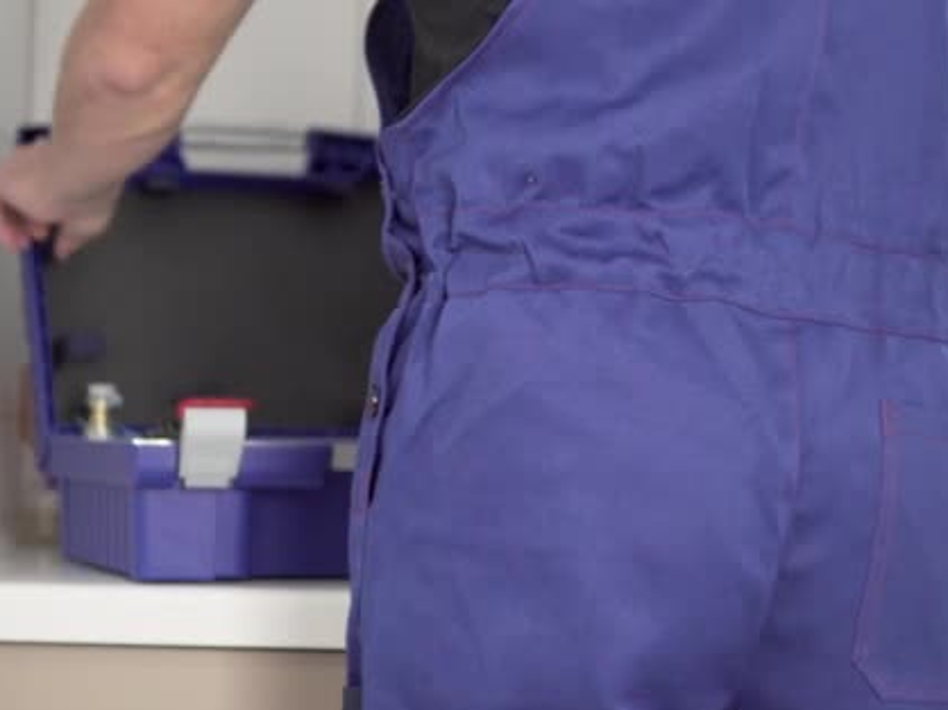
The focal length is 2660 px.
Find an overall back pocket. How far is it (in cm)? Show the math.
Position in the image: (935, 561)
Edge pixels: (928, 702), (942, 411)
Apparent size = √((942 - 928)² + (702 - 411)²) = 291 px
True size ≈ 17.8 cm
Distance from the camera = focal length · true size / apparent size = 2660 · 17.8 / 291 = 162.7 cm
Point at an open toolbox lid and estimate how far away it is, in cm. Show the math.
Position in the image: (216, 296)
Edge pixels: (35, 359), (379, 246)
Apparent size = √((379 - 35)² + (359 - 246)²) = 362 px
True size ≈ 34.3 cm
Distance from the camera = focal length · true size / apparent size = 2660 · 34.3 / 362 = 252.0 cm
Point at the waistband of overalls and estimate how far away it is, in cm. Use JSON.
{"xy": [690, 264], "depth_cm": 156.5}
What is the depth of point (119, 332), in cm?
247.7
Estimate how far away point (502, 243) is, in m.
1.581
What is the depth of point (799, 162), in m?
1.603
